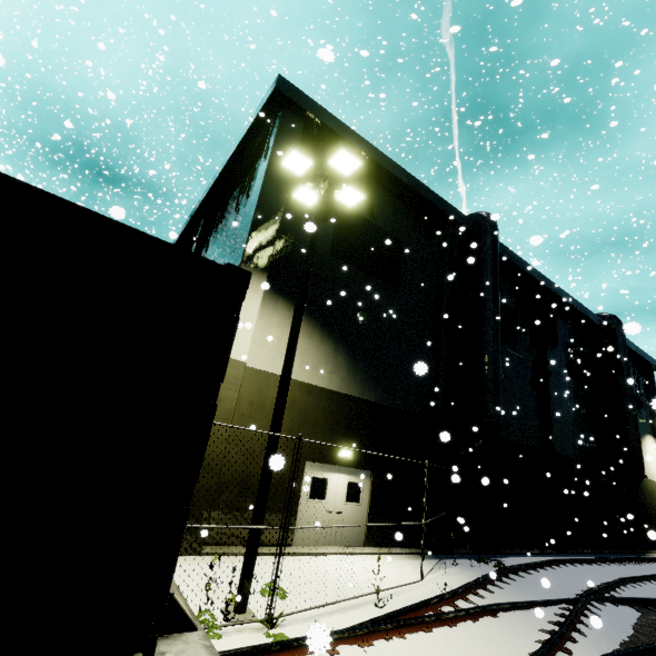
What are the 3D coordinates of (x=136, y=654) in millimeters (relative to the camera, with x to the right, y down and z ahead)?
(-1181, 2000, 2230)

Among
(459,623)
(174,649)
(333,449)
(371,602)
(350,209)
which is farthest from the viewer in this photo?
(350,209)

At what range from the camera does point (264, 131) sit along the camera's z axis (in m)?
14.8

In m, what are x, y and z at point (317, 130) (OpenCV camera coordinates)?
(-0.45, -8.11, 14.32)

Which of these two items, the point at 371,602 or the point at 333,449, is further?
the point at 333,449

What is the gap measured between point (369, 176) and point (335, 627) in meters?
15.9

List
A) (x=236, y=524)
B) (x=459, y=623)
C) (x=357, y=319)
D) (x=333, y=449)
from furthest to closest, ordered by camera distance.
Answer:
(x=357, y=319)
(x=333, y=449)
(x=236, y=524)
(x=459, y=623)

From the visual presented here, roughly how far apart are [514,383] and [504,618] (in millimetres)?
14539

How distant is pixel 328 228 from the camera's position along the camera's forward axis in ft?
47.3

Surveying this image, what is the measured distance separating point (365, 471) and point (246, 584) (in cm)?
746

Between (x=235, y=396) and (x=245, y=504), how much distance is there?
3177 millimetres

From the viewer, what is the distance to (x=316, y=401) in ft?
41.3

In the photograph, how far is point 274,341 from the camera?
12.0m

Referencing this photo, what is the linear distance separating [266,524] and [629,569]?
18.1 m

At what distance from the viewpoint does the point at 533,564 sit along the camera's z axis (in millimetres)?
13298

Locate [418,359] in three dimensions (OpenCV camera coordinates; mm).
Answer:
(4057, 1396, 16155)

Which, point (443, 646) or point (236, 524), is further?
point (236, 524)

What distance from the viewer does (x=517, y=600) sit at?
30.6ft

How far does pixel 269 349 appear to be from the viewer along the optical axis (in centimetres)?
1189

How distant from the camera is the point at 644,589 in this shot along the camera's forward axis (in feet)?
44.5

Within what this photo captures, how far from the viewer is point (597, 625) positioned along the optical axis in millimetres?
6428

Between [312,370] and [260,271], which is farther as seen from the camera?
[312,370]

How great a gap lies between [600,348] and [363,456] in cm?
2599
